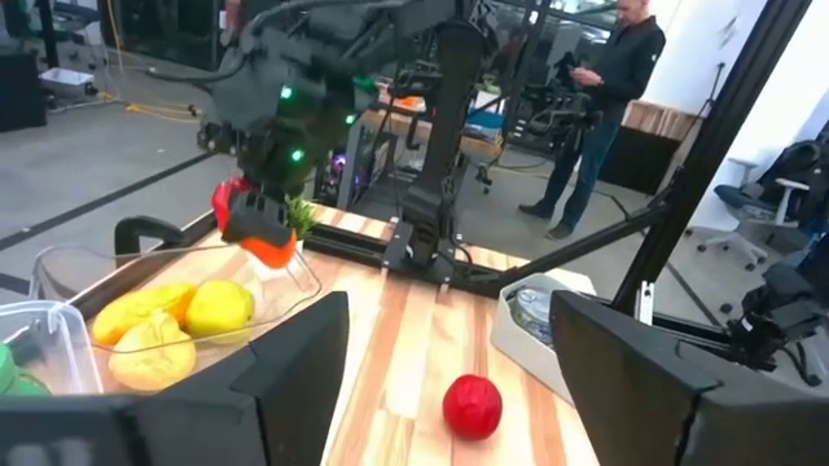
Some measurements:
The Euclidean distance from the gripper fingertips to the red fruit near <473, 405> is 372 millimetres.
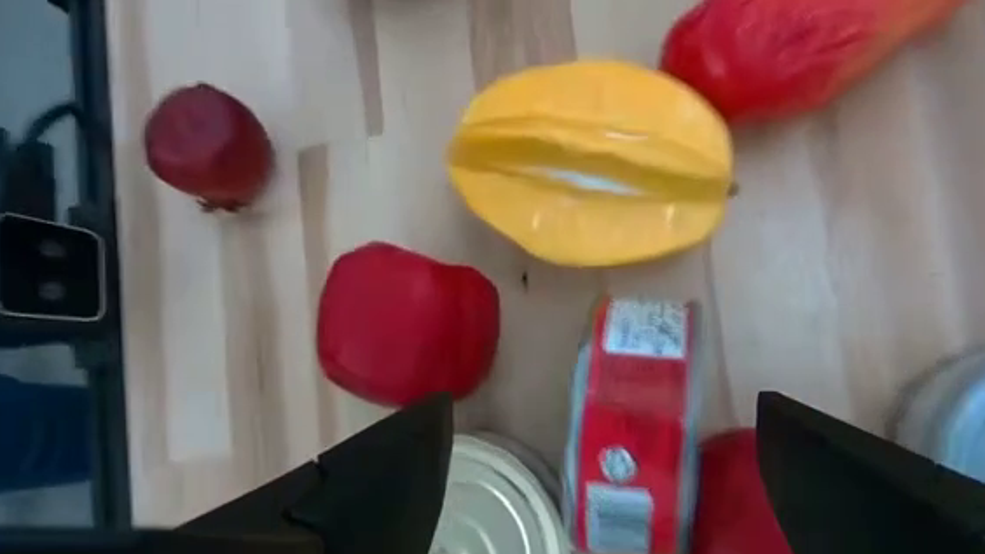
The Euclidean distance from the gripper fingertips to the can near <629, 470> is 44 millimetres.
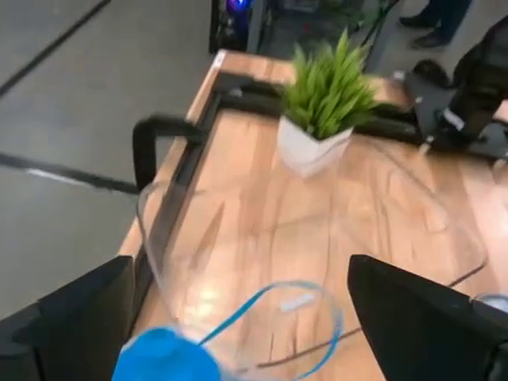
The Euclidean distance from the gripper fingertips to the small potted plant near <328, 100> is 339 millimetres.
